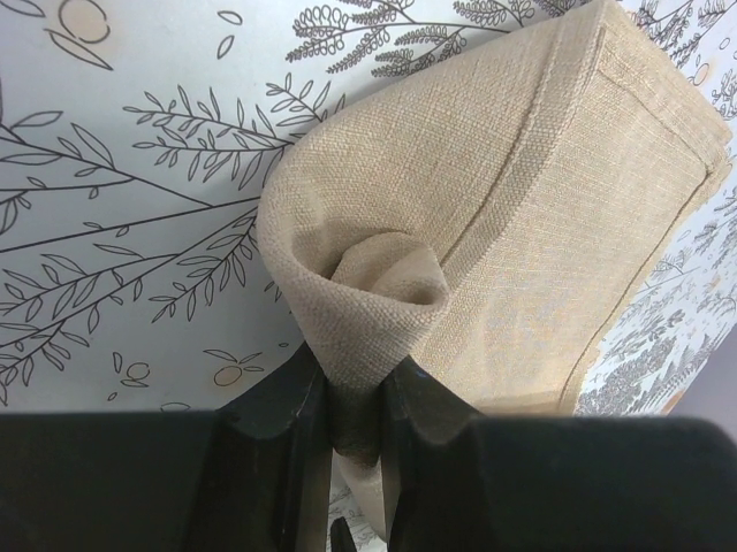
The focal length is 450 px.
* **fingertips → the beige woven napkin at pixel (472, 221):** 5 cm
